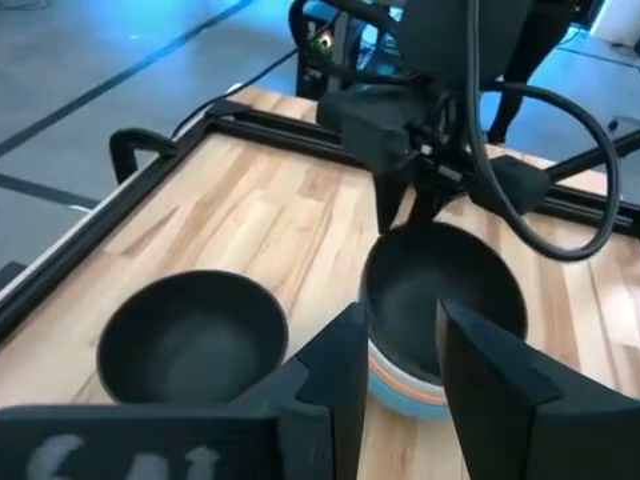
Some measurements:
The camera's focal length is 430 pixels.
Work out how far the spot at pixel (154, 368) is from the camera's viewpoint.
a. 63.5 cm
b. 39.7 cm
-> b. 39.7 cm
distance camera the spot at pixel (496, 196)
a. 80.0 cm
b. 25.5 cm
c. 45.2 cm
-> b. 25.5 cm
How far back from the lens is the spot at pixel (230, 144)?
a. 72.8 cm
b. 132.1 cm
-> a. 72.8 cm
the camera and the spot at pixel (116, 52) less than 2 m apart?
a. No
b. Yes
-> a. No
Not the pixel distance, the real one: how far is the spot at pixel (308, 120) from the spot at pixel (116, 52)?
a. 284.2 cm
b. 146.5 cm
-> a. 284.2 cm
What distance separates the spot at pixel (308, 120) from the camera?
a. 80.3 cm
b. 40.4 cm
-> a. 80.3 cm
